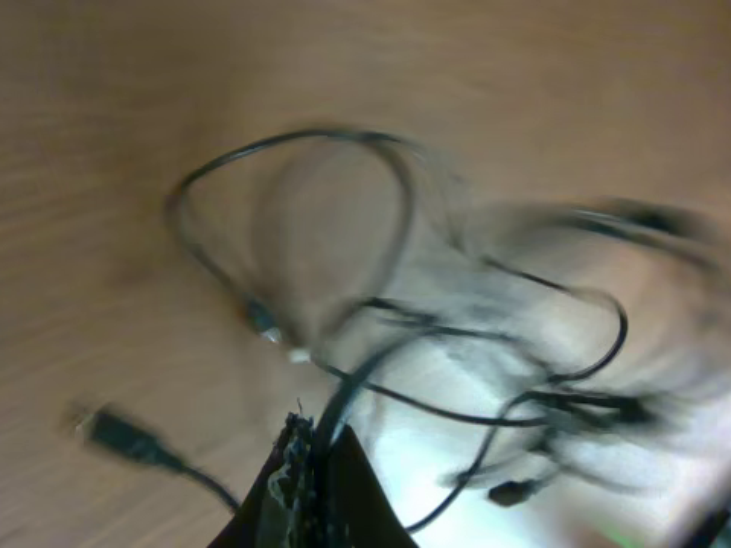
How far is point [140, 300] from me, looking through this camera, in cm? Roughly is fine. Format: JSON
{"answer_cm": 23}
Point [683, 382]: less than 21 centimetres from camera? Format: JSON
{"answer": false}
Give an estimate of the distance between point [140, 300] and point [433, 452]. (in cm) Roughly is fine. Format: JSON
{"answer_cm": 21}
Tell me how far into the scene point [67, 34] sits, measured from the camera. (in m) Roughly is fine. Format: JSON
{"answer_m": 0.20}
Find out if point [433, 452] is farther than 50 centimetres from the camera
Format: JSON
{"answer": false}
